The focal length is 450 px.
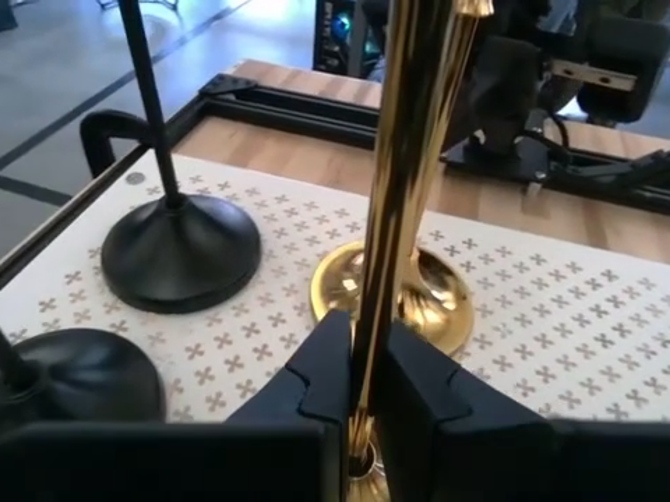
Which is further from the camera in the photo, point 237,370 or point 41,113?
point 41,113

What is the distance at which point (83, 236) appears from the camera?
0.734 feet

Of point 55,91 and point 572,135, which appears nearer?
point 572,135

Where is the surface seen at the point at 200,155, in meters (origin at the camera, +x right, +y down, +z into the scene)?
(-0.174, -0.123, 0.577)

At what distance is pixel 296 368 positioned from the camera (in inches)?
2.93

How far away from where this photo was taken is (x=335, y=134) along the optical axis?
624mm

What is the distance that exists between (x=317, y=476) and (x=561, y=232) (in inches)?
21.50

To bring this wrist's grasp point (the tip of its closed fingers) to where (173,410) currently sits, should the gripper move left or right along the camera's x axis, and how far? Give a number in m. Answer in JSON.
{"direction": "left", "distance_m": 0.064}

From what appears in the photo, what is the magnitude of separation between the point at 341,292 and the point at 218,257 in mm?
55

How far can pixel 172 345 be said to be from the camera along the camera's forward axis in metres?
0.18

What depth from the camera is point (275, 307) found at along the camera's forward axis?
0.19 m

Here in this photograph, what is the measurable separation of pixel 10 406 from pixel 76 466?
0.13 meters

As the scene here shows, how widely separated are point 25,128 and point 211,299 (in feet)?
8.53

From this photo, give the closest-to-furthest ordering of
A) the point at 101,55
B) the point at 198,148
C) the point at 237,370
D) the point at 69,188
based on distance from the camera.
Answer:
the point at 237,370 → the point at 198,148 → the point at 69,188 → the point at 101,55

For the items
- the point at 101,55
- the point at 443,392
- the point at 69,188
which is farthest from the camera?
the point at 101,55

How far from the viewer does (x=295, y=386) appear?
67 millimetres

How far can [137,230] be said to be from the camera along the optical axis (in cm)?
19.6

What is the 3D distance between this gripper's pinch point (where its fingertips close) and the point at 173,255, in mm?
110

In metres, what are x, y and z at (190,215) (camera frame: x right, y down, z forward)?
(-0.063, -0.016, 0.196)

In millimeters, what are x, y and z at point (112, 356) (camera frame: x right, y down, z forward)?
(-78, 37, 154)

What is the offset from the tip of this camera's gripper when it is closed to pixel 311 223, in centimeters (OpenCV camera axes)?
(-1.8, -3.4, 12.2)

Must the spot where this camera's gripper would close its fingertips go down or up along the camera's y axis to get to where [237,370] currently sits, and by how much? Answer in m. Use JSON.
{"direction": "down", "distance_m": 0.025}

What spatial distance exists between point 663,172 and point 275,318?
539mm

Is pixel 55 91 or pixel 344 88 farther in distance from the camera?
pixel 55 91

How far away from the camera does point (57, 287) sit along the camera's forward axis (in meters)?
0.20

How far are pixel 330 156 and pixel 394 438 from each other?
1.785ft

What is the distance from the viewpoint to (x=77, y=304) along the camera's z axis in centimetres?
19.1
